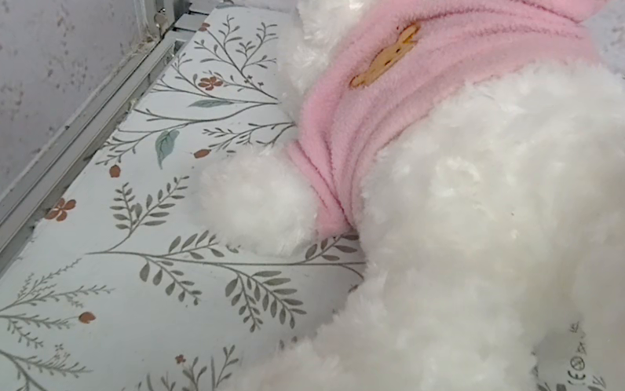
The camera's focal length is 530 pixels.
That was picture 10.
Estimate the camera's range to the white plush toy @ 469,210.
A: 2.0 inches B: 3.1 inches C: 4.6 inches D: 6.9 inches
D: 6.9 inches
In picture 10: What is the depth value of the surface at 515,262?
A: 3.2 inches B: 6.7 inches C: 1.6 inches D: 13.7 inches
B: 6.7 inches
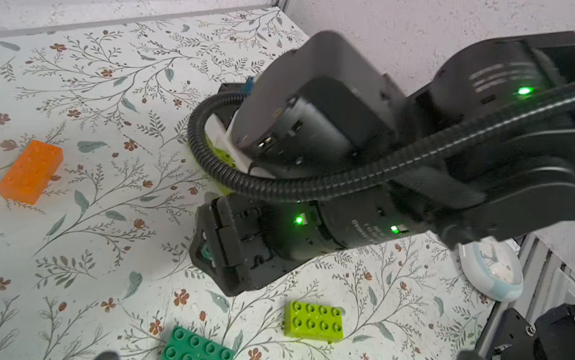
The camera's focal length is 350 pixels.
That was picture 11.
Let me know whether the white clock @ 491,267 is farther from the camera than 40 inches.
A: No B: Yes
A: No
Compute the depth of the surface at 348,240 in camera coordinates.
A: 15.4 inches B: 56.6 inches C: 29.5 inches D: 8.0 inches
D: 8.0 inches
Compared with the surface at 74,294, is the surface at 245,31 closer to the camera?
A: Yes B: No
B: No
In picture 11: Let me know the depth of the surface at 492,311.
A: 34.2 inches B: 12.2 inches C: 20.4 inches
C: 20.4 inches
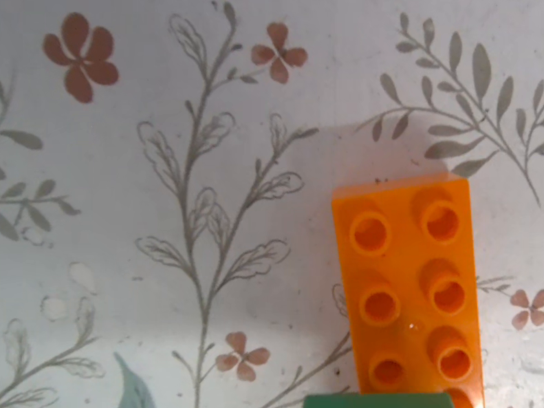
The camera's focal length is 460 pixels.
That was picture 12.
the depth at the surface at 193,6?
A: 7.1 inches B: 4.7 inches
B: 4.7 inches
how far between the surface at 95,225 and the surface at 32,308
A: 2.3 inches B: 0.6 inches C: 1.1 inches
C: 1.1 inches
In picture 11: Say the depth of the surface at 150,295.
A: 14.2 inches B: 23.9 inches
A: 14.2 inches
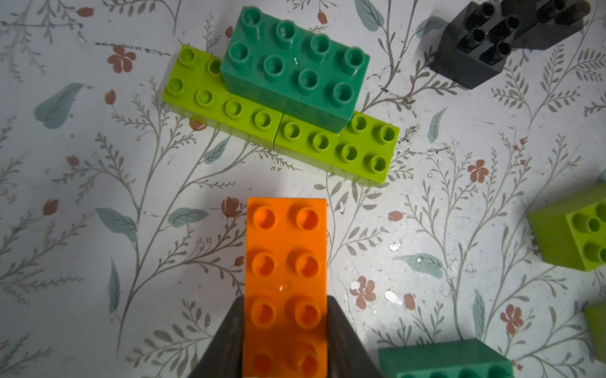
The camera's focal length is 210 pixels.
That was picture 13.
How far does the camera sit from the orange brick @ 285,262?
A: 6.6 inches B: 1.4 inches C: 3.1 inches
C: 3.1 inches
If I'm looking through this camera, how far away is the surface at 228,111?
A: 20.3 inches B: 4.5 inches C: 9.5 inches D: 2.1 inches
B: 4.5 inches
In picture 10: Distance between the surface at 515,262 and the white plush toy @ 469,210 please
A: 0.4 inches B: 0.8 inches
B: 0.8 inches
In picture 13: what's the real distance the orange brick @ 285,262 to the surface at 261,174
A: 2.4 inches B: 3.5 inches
A: 2.4 inches
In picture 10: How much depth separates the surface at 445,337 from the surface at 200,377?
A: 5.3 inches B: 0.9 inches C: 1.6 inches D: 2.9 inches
D: 2.9 inches
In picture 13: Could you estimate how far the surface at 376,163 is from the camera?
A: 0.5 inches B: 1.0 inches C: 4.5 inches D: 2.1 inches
C: 4.5 inches
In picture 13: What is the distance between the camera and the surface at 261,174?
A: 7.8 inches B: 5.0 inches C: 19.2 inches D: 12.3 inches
B: 5.0 inches
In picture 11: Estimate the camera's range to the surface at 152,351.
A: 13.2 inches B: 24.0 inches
A: 13.2 inches
